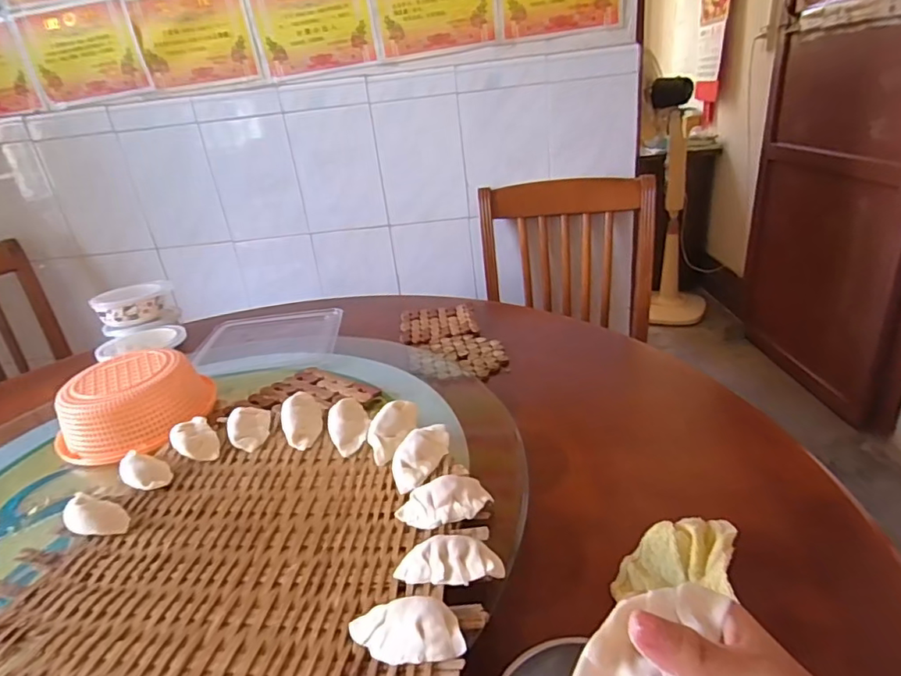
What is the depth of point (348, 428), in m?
0.53
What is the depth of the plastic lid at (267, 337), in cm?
83.8
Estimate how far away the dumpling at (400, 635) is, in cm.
32.6
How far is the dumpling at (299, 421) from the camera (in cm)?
55.6
